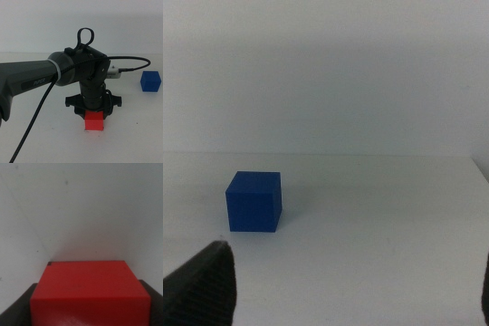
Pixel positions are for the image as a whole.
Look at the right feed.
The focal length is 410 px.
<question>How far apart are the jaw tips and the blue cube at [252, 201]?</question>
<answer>33.3 cm</answer>
